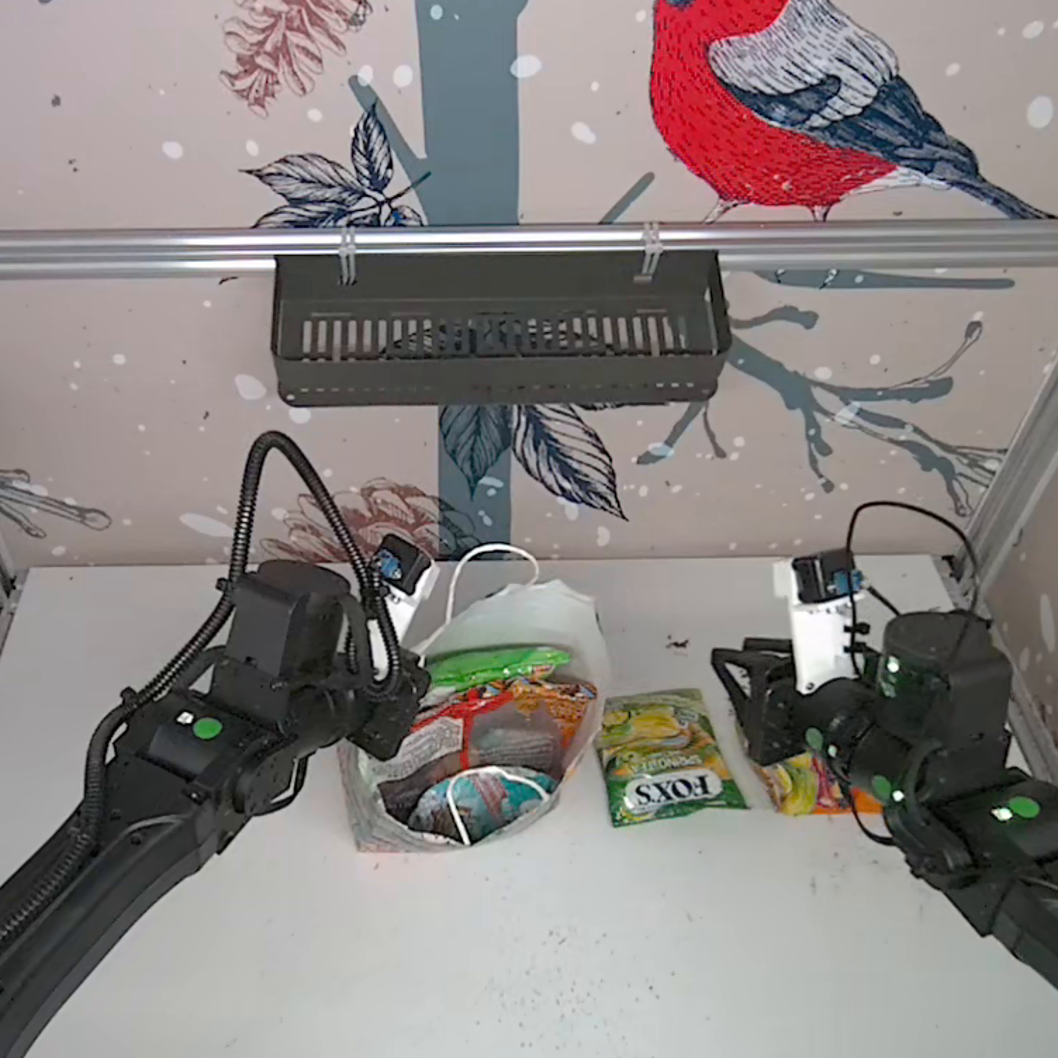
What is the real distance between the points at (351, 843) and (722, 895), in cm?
35.6
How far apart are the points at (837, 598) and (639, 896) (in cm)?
41.0
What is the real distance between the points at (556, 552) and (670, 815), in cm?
39.3
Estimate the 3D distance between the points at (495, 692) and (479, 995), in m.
0.276
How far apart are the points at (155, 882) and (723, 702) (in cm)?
74.6
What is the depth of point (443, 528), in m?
1.238
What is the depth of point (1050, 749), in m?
1.125
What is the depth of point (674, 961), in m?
0.926
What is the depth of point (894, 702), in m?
0.600
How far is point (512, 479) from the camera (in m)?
1.191
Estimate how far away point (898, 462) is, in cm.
116.2
